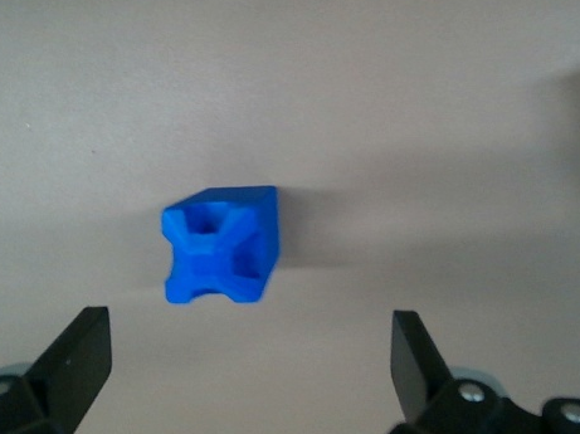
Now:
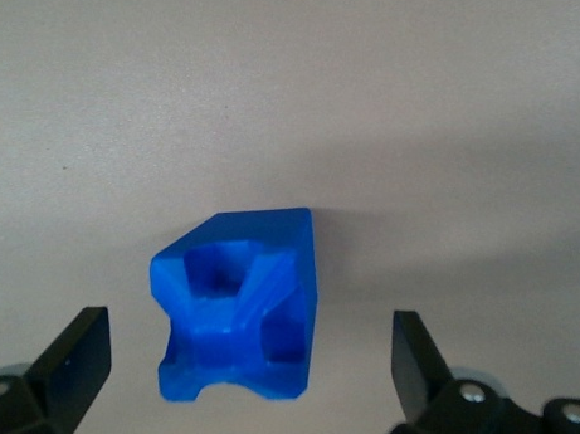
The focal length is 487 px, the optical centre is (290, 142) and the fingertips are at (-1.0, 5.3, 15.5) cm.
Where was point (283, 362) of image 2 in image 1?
[245, 277]
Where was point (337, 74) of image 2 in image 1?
[299, 88]
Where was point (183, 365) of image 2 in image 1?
[181, 278]
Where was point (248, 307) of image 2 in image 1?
[224, 240]
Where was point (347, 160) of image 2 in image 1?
[305, 152]
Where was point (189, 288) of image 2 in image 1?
[186, 228]
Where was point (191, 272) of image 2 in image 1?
[188, 219]
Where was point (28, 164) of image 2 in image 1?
[65, 148]
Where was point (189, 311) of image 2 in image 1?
[186, 242]
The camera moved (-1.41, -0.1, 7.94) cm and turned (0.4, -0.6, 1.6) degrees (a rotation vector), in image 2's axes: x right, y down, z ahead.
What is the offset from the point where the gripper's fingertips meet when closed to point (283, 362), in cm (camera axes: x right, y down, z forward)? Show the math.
Match in image 1: (245, 277)
Lens distortion: small
Without the rotation = (245, 277) rotated by (-0.4, 0.6, -1.6) degrees = (254, 282)
Disparity in y = 282 − 362 = -80 px
Pixels from centre = 282 − 142 = 140 px
Depth = (focal length × move down − pixels from centre × move ahead) ÷ disparity = (487 × (-0.1) − 140 × 7.94) ÷ (-80) = (-48.7 − 1111.6) ÷ (-80) = -1160.3 ÷ (-80) = 14.5 cm
Right of the camera = (x − centre x) × depth ÷ focal length = (283 − 290) × 14.5 ÷ 487 = -0.2 cm
Down from the camera = (y − centre y) × depth ÷ focal length = (362 − 142) × 14.5 ÷ 487 = 6.6 cm
From the fingertips = (right, down, depth) − fingertips = (-0.2, 6.6, 14.5) − (-1.0, 5.3, 15.5) = (0.8, 1.3, -1.0) cm
Would closing now pinch that exact spot? maybe
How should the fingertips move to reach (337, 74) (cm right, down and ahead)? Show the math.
Match in image 1: (299, 88)
Lens distortion: small
Without the rotation = (299, 88) rotated by (-0.4, 0.6, -1.6) degrees = (303, 91)
Disparity in x = 303 − 337 = -34 px
Pixels from centre = 303 − 290 = 13 px
Depth = (focal length × move right − pixels from centre × move ahead) ÷ disparity = (487 × (-1.41) − 13 × 7.94) ÷ (-34) = (-686.67 − 103.22) ÷ (-34) = -789.89 ÷ (-34) = 23.2 cm
Right of the camera = (x − centre x) × depth ÷ focal length = (337 − 290) × 23.2 ÷ 487 = 2.2 cm
Down from the camera = (y − centre y) × depth ÷ focal length = (74 − 142) × 23.2 ÷ 487 = -3.2 cm
From the fingertips = (right, down, depth) − fingertips = (2.2, -3.2, 23.2) − (-1.0, 5.3, 15.5) = (3.2, -8.5, 7.7) cm
Would closing now pinch that exact spot? no
